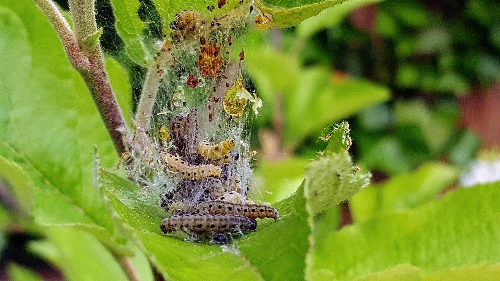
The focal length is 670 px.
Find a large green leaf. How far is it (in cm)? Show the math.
Pixel: (403, 191)
Endpoints: (351, 211), (457, 170)
Span in pixels = sqrt((457 - 351)**2 + (211 - 170)**2) = 114 px
Actual span ~ 3.6 cm
Depth = focal length * actual span / span in pixels = 670 * 3.6 / 114 = 21.2 cm
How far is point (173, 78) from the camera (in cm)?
9.1
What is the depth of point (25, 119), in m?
0.10
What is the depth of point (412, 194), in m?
0.21
